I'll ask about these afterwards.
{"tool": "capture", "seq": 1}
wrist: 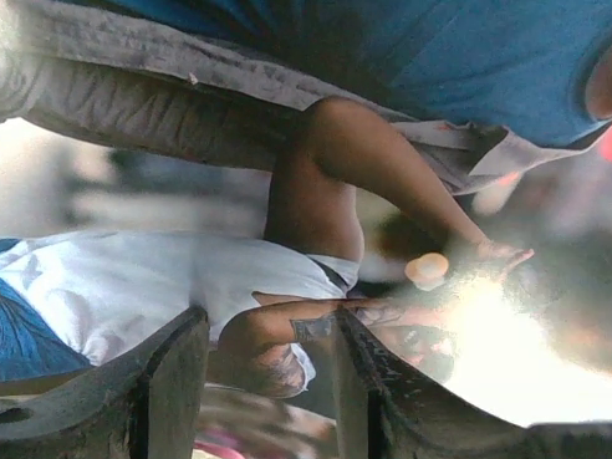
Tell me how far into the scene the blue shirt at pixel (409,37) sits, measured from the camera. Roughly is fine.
9 centimetres
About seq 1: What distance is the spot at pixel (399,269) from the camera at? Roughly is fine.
14 centimetres
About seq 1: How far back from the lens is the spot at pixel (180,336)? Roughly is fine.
11 centimetres
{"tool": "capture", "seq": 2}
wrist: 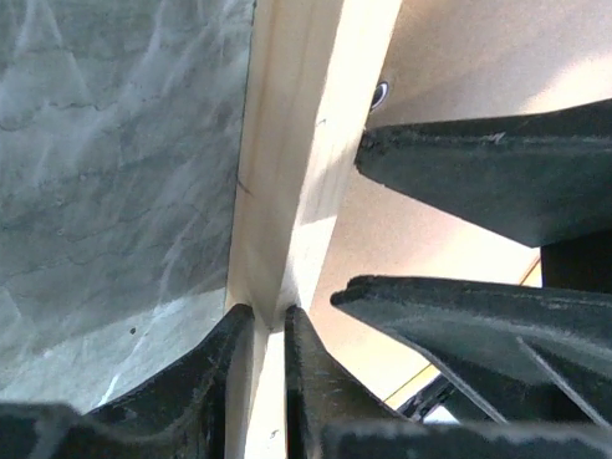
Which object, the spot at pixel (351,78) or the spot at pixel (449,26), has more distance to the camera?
the spot at pixel (449,26)
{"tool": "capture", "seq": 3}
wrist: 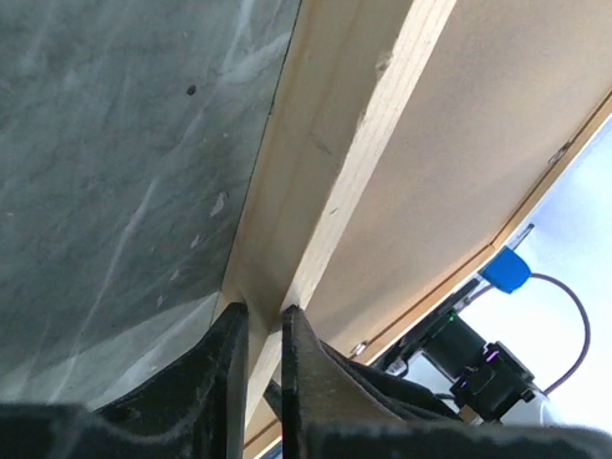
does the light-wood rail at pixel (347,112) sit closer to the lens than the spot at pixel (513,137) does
yes
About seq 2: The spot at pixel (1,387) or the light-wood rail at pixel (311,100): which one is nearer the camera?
the light-wood rail at pixel (311,100)
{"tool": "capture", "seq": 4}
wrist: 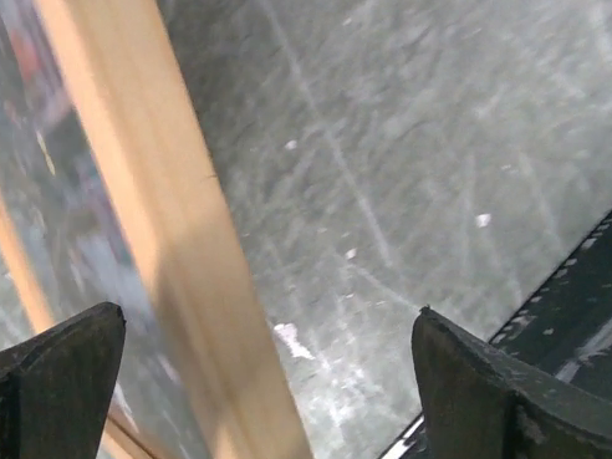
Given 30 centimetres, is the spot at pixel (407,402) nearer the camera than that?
no
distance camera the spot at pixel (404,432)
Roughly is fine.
45 centimetres
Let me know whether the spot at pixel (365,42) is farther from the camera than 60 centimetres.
no
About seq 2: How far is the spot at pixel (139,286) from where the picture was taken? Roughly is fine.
13 centimetres
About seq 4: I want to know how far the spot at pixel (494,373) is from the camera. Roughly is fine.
10 centimetres
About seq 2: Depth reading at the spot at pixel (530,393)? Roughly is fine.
14 centimetres
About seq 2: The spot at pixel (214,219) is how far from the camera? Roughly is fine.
13 centimetres
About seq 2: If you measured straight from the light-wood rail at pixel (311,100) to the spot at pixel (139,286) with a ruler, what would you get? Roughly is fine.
6 centimetres
